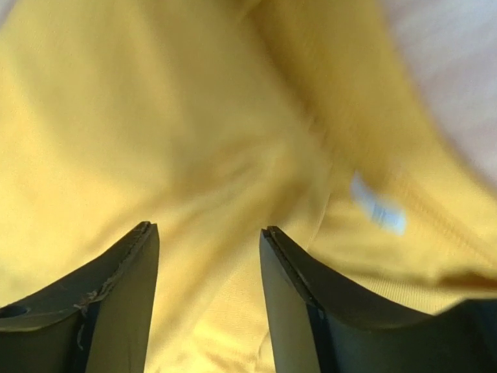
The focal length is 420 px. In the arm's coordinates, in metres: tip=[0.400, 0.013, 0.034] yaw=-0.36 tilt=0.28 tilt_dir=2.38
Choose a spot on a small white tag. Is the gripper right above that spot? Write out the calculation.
Small white tag: pixel (385, 213)
Where the gripper would land: (219, 194)
Gap right in the picture ≈ 0.061 m
Gap up in the picture ≈ 0.004 m
Picture right, in the arm's axes = (cos(yaw), sin(yaw)) = (cos(-0.36), sin(-0.36)) = (0.936, -0.352)
Picture up, in the arm's axes = (-sin(yaw), cos(yaw)) = (0.352, 0.936)
Move = gap right * picture right + gap up * picture up = 0.061 * (0.936, -0.352) + 0.004 * (0.352, 0.936) = (0.059, -0.018) m
New position = tip + move = (0.400, 0.013) + (0.059, -0.018) = (0.459, -0.005) m
Length of the move = sqrt(0.059^2 + (-0.018)^2) = 0.062 m
Lined up (within 0.02 m)? 0.062 >= 0.02, so no
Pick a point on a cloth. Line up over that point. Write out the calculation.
Cloth: pixel (189, 98)
Where the gripper would land: (219, 194)
Gap right in the picture ≈ -0.010 m
Gap up in the picture ≈ 0.042 m
Picture right, in the arm's axes = (cos(yaw), sin(yaw)) = (cos(-0.36), sin(-0.36)) = (0.936, -0.352)
Picture up, in the arm's axes = (-sin(yaw), cos(yaw)) = (0.352, 0.936)
Move = gap right * picture right + gap up * picture up = -0.010 * (0.936, -0.352) + 0.042 * (0.352, 0.936) = (0.005, 0.043) m
New position = tip + move = (0.400, 0.013) + (0.005, 0.043) = (0.405, 0.056) m
Length of the move = sqrt(0.005^2 + 0.043^2) = 0.043 m
Lined up already (within 0.02 m)? 0.043 >= 0.02, so no
